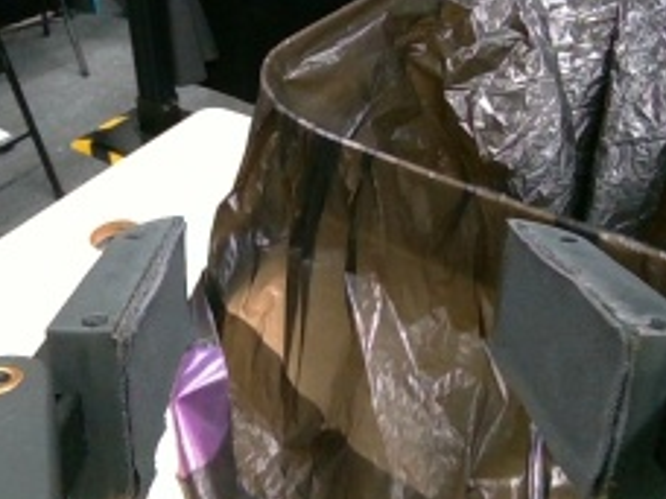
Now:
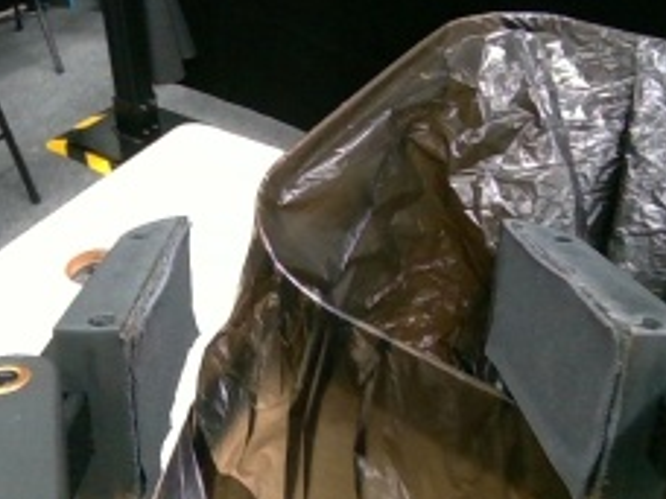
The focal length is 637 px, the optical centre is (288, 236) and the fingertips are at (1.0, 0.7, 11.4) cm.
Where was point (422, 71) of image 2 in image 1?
out of view
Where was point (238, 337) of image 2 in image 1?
[247, 188]
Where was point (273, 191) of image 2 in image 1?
[277, 65]
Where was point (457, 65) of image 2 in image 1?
out of view
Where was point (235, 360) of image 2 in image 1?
[244, 211]
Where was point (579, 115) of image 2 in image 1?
[568, 38]
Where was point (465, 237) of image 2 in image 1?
[461, 151]
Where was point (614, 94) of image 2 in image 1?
[601, 18]
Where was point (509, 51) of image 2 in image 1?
out of view
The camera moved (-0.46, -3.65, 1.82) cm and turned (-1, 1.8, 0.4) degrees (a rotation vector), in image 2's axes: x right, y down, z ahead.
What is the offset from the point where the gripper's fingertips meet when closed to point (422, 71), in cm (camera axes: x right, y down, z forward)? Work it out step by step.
Match in image 1: out of view, so can't triangulate
Estimated depth: about 19.8 cm
Right of the camera = (x - centre x) * depth / focal length = (422 - 288) * 19.8 / 637 = 4.2 cm
Down from the camera = (y - centre y) * depth / focal length = (71 - 236) * 19.8 / 637 = -5.1 cm
Offset = (right, down, depth) - fingertips = (4.2, -5.1, 19.8) - (1.0, 0.7, 11.4) = (3.2, -5.8, 8.4) cm
Would closing now pinch that exact spot? no
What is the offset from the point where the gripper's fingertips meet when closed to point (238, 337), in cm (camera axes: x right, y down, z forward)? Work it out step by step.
Match in image 1: (247, 188)
Lens distortion: small
Without the rotation = (247, 188) rotated by (1, -1.8, -0.4) degrees = (226, 177)
Parallax in y = 177 - 337 = -160 px
Pixels from centre = 177 - 236 = -59 px
Depth = (focal length * move down - pixels from centre * move ahead) / parallax = (637 * (-3.65) - (-59) * 1.82) / (-160) = (-2325.05 - (-107.38)) / (-160) = -2217.67 / (-160) = 13.9 cm
Right of the camera = (x - centre x) * depth / focal length = (238 - 288) * 13.9 / 637 = -1.1 cm
Down from the camera = (y - centre y) * depth / focal length = (337 - 236) * 13.9 / 637 = 2.2 cm
Offset = (right, down, depth) - fingertips = (-1.1, 2.2, 13.9) - (1.0, 0.7, 11.4) = (-2.1, 1.5, 2.5) cm
Would closing now pinch that exact spot? no
